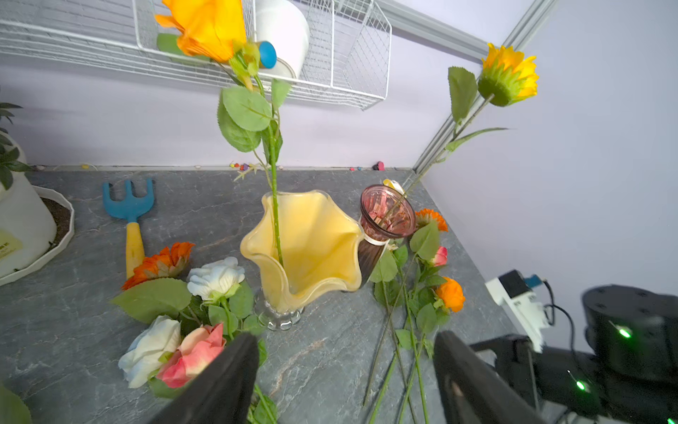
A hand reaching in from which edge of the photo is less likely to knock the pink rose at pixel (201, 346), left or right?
right
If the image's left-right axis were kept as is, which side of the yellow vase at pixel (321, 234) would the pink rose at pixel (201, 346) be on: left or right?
left
